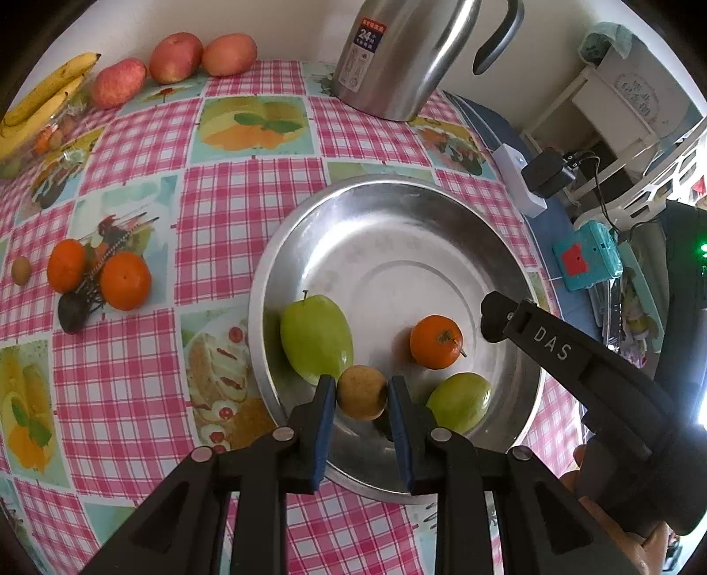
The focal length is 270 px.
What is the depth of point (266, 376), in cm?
12.5
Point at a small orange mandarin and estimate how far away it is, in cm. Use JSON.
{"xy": [436, 342], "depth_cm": 16.5}
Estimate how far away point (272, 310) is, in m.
0.14
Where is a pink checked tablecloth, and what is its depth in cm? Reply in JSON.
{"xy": [133, 376], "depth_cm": 12.4}
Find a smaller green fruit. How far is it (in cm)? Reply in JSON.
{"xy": [460, 401], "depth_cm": 15.4}
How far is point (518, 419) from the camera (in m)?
0.18
